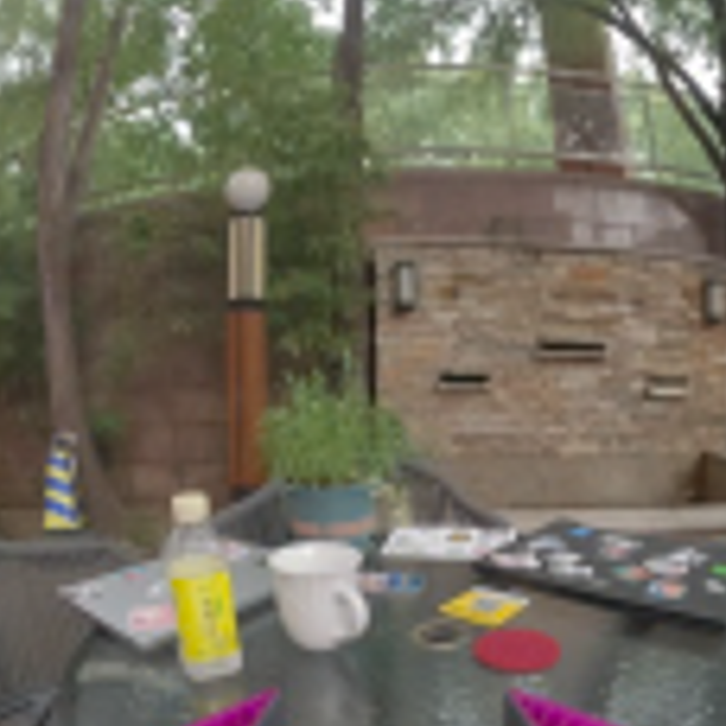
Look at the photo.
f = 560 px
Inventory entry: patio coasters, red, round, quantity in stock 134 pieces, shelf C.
Q1. Which is closest to the camera between the brick wall seen at [550, 353] and the yellow bottle seen at [206, 589]?
A1. the yellow bottle

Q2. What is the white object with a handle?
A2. A mug

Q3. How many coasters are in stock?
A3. 134 pieces

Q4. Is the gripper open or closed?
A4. The gripper is open.

Q5. The yellow bottle seen at [206, 589] and the brick wall seen at [550, 353]: distance? Give it in feet. A rough figure will do.
A5. 11 ft

Q6. what is distance between the white cup seen at [321, 595] and the surface at [480, 417]
Give it in feet. A rough figure will do.
A6. 11 ft

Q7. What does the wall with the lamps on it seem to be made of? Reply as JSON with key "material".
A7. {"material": "stone"}

Q8. I want to know how far the surface at [640, 550] is from the camera. Give it in feet. A rough figure will do.
A8. 2 ft

